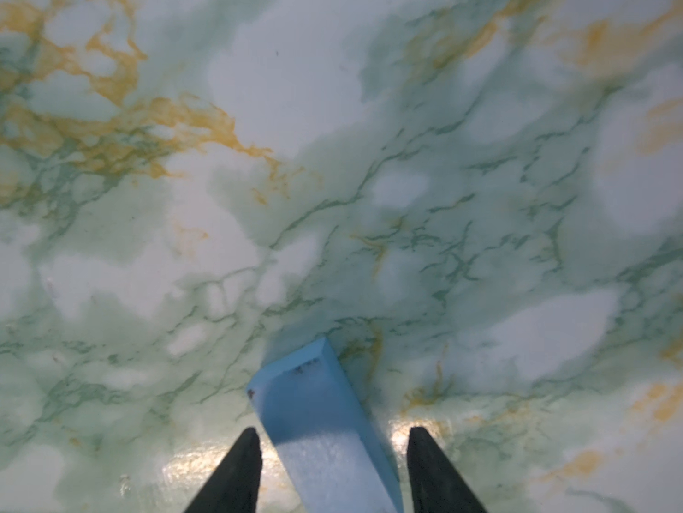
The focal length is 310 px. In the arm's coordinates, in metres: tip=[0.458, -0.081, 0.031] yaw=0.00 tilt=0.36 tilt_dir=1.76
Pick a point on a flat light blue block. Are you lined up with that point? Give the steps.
Flat light blue block: pixel (312, 395)
Going straight down, the gripper lands at: (328, 445)
Offset right in the image: about -0.005 m
Offset up in the image: about 0.015 m
Image right, in the arm's axes = (cos(yaw), sin(yaw)) = (cos(0.00), sin(0.00)) = (1.000, 0.000)
Image up, in the arm's axes = (-sin(yaw), cos(yaw)) = (0.000, 1.000)
Move = offset right * image right + offset up * image up = -0.005 * (1.000, 0.000) + 0.015 * (0.000, 1.000) = (-0.005, 0.015) m
New position = tip + move = (0.458, -0.081) + (-0.005, 0.015) = (0.453, -0.066) m
Distance to move = sqrt((-0.005)^2 + 0.015^2) = 0.016 m
Lined up (within 0.02 m)? 0.016 < 0.02, so yes
